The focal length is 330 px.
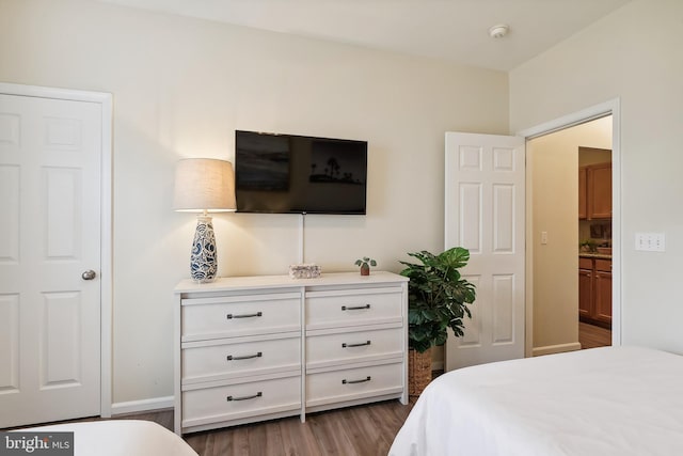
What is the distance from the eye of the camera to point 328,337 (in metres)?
2.25

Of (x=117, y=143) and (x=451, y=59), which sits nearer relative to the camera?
(x=117, y=143)

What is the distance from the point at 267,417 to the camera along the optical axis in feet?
7.03

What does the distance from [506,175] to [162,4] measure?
9.72 ft

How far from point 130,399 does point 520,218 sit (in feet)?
11.1

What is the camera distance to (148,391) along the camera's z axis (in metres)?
2.30

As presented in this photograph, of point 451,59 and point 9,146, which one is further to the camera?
point 451,59

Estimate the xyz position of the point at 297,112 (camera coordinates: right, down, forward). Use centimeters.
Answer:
(-34, -90, 260)

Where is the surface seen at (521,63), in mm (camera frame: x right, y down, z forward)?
(1627, -1487, 3023)

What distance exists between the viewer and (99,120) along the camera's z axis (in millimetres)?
2225

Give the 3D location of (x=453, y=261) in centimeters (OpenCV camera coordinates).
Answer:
(84, 25, 251)

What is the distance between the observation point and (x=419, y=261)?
2867mm

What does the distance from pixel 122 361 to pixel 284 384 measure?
3.69ft

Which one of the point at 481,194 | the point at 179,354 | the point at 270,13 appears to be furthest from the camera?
the point at 481,194

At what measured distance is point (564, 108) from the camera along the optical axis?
264cm

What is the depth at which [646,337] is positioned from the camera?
206 cm

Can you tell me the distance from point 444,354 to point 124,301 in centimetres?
256

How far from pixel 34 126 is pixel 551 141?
4.20 metres

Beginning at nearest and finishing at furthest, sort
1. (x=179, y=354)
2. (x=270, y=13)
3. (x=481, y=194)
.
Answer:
(x=179, y=354), (x=270, y=13), (x=481, y=194)

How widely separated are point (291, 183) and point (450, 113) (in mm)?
1622

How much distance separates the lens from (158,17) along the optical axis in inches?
91.4

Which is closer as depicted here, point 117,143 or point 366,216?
point 117,143

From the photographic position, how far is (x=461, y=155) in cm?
290
